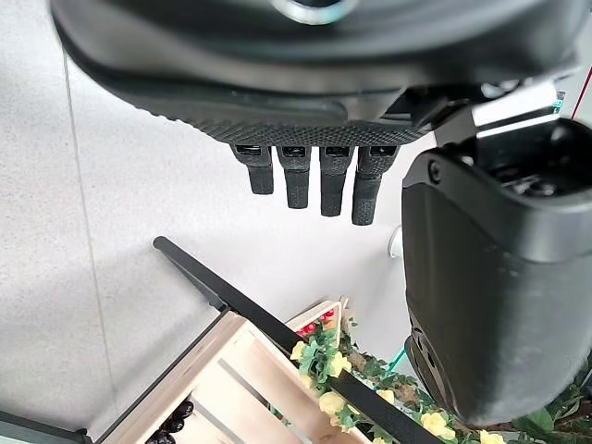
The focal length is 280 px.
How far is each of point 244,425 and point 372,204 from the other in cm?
47.0

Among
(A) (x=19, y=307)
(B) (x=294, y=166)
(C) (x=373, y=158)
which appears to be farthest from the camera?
(A) (x=19, y=307)

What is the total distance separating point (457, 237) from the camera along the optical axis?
0.063 m

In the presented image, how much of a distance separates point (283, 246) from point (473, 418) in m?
0.979

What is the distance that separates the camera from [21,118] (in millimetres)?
439

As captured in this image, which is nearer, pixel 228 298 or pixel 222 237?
pixel 228 298

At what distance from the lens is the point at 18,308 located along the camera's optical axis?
0.506 metres

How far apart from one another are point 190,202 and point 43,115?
306 millimetres

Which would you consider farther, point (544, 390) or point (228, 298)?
point (228, 298)

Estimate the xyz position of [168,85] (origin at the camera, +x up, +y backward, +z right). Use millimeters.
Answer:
(27, -52, -26)

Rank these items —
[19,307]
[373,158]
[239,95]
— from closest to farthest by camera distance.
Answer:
1. [239,95]
2. [373,158]
3. [19,307]

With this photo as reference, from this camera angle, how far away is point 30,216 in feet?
1.586

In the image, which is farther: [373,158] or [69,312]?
[69,312]

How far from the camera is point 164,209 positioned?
2.163 ft

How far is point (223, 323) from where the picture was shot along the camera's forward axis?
45.0 centimetres

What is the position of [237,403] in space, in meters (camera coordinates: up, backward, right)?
(-0.281, -0.460, -0.119)

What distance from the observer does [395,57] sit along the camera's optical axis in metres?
0.045

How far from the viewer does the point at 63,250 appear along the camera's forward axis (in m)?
0.533

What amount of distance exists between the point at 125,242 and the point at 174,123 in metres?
0.282

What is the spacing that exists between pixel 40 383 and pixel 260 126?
0.804 metres

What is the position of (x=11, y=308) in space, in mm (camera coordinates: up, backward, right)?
(-138, -498, -539)

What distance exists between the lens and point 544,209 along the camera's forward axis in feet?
0.149

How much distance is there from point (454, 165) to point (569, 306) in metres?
0.035
